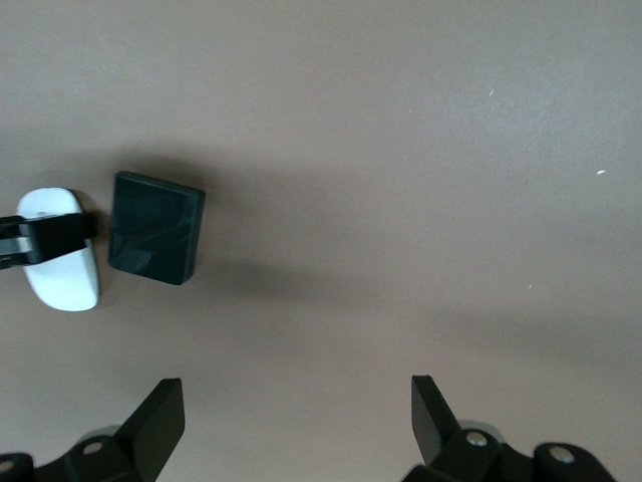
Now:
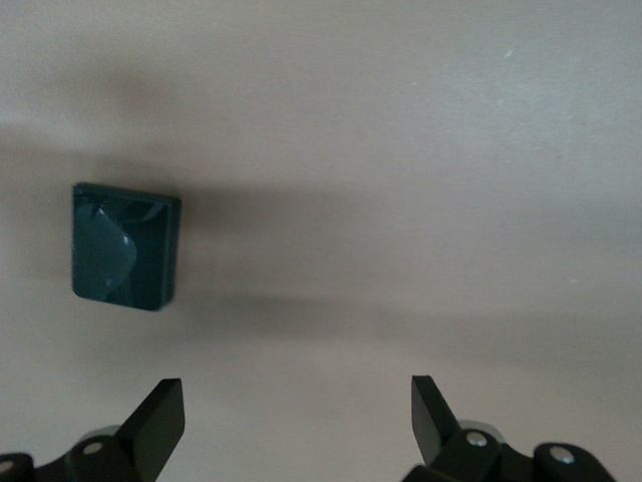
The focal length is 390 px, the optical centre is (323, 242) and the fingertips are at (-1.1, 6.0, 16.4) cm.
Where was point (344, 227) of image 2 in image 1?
[346, 213]
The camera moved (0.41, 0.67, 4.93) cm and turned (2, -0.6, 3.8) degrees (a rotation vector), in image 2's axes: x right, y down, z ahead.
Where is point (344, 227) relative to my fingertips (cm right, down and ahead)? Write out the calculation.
Match in image 1: (346, 213)
Lens distortion: too large to triangulate
Estimated depth ≈ 26.3 cm
Right of the camera = (x - centre x) × depth / focal length = (344 - 323) × 26.3 / 390 = 1.4 cm
Down from the camera = (y - centre y) × depth / focal length = (227 - 242) × 26.3 / 390 = -1.0 cm
Offset = (right, down, depth) - fingertips = (1.4, -1.0, 26.3) - (-1.1, 6.0, 16.4) = (2.5, -7.0, 9.9) cm
Between the fingers? no
